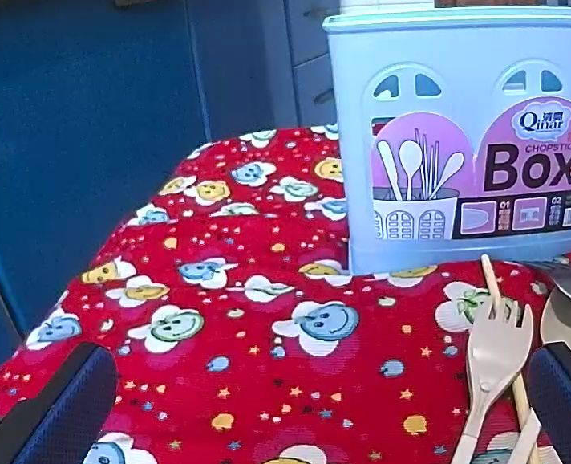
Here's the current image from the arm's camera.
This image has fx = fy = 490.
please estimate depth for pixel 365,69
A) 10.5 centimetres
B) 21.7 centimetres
B
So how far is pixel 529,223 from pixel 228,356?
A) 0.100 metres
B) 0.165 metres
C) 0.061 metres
B
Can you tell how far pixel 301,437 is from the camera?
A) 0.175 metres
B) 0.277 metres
A
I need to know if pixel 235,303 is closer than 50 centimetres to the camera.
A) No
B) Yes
B
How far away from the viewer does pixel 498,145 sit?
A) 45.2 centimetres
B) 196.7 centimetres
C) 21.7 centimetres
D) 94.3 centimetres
C
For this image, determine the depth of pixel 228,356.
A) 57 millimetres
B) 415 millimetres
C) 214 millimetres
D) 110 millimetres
C
